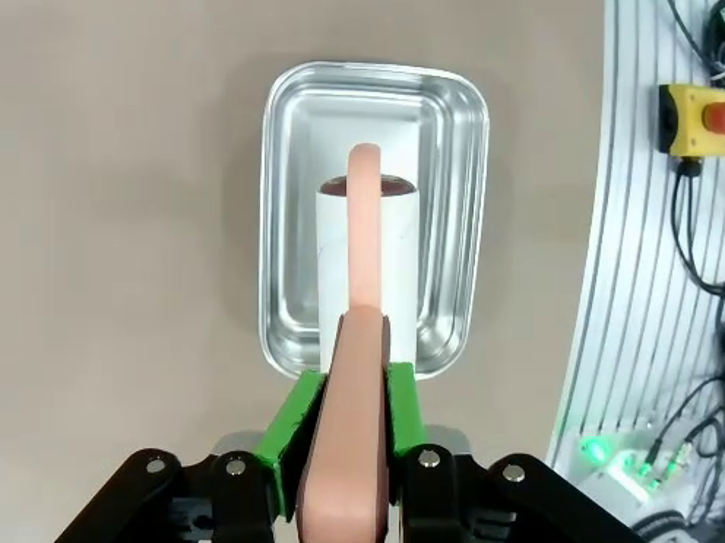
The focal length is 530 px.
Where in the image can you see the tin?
[281, 129]

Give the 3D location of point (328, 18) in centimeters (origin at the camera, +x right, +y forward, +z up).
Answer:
(-2.1, 31.1, 16.1)

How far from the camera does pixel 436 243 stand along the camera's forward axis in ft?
1.104

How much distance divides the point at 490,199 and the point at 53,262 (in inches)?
12.05

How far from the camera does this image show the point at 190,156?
320mm

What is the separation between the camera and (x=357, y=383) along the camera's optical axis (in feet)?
0.450

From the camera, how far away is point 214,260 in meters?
0.340

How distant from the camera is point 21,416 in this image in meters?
0.343

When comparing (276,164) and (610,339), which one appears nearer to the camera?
(276,164)

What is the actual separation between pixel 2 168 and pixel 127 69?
0.112 meters

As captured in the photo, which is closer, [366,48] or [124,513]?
[124,513]

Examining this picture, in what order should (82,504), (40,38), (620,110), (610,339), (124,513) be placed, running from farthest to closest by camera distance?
(610,339) → (620,110) → (82,504) → (40,38) → (124,513)

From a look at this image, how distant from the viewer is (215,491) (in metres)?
0.093

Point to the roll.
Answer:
(399, 256)

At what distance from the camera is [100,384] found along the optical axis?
348 mm

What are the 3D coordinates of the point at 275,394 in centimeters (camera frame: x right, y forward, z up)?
(-6.2, 37.2, -8.9)

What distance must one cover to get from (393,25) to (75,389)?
34.0cm

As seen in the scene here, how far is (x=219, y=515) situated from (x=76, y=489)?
14.73 inches

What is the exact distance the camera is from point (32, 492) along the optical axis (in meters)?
0.362
